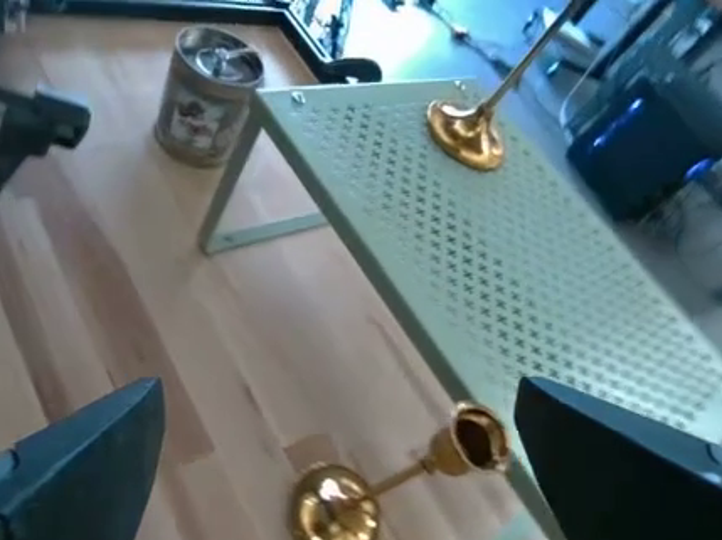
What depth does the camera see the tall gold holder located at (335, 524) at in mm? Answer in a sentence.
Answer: From where the picture was taken, the tall gold holder located at (335, 524) is about 351 millimeters away.
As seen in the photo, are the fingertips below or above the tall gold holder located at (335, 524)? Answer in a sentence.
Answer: In the photo, the fingertips are above the tall gold holder located at (335, 524).
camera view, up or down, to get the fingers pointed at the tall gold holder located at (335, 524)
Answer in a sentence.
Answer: In this camera frame, the fingers aim at the tall gold holder located at (335, 524) once they move down.
